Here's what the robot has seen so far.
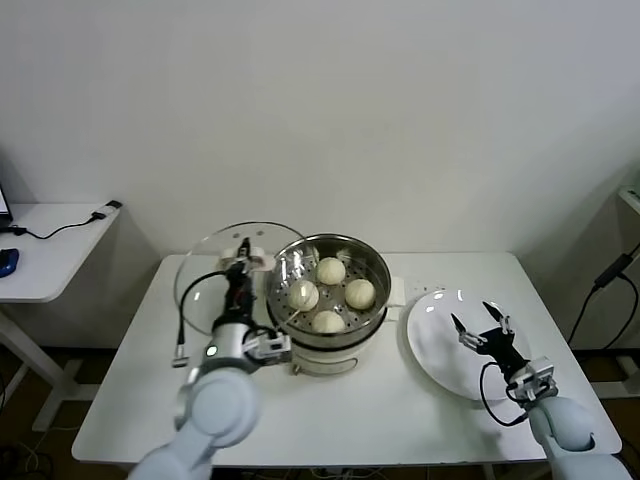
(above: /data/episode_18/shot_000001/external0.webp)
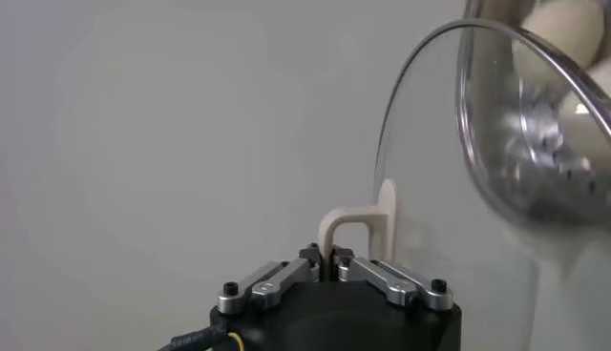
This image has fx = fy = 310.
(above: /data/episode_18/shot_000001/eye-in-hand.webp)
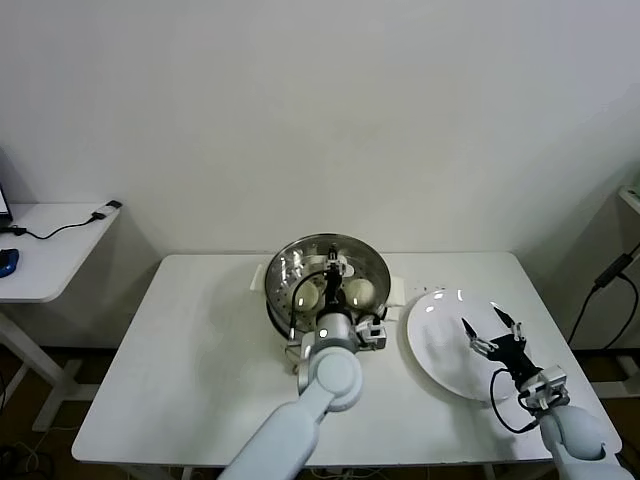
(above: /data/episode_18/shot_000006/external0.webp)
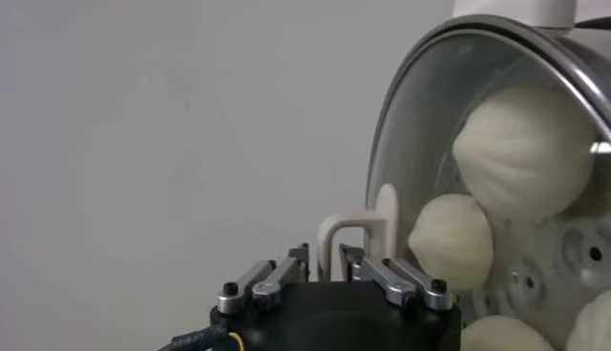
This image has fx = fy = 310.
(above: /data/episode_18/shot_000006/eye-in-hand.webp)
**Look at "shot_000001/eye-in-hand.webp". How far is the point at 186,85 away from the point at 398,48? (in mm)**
Roughly 356 millimetres

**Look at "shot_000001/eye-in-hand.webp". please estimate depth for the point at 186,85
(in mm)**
Roughly 530 millimetres

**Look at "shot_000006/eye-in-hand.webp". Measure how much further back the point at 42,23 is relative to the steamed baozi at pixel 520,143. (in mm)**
Roughly 274 millimetres

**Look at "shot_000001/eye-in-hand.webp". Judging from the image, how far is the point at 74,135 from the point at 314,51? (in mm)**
Roughly 448 millimetres

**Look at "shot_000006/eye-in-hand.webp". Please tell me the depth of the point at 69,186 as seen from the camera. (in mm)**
Roughly 458 millimetres

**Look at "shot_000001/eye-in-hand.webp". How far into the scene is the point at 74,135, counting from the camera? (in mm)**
Roughly 554 millimetres

